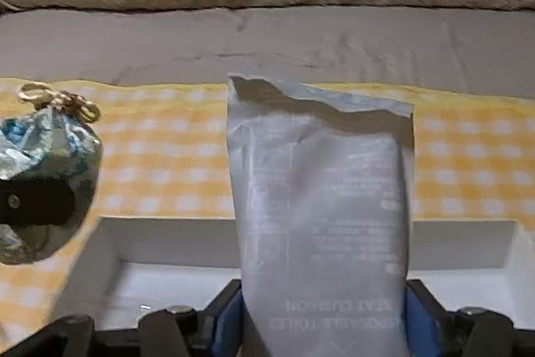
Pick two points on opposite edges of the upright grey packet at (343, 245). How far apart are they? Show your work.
Physical size ≈ 4.6 cm
Edge pixels: (239, 249), (409, 243)
Apparent size = √((409 − 239)² + (249 − 243)²) = 170 px
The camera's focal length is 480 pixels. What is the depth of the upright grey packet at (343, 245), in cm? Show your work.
Distance = focal length × physical size ÷ apparent size = 480 × 4.6 ÷ 170 = 13.0 cm
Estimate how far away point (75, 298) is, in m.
0.289
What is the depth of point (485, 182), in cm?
43.5
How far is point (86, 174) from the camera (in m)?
0.192
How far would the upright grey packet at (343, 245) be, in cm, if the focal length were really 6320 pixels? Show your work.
Distance = focal length × physical size ÷ apparent size = 6320 × 4.6 ÷ 170 = 171.0 cm
